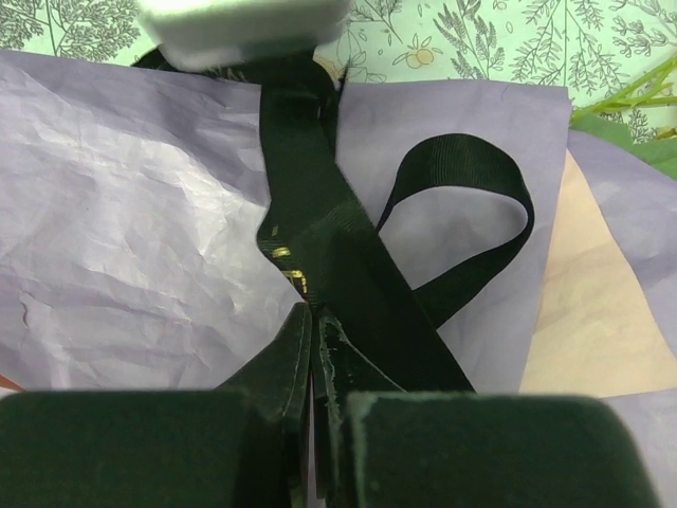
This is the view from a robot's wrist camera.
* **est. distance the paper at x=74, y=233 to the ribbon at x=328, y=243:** 0.079 meters
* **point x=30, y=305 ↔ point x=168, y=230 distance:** 0.045 meters
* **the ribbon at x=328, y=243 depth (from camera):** 0.148 meters
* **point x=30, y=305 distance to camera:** 0.123 meters
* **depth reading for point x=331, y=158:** 0.169 meters
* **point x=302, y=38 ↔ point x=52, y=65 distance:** 0.119 meters
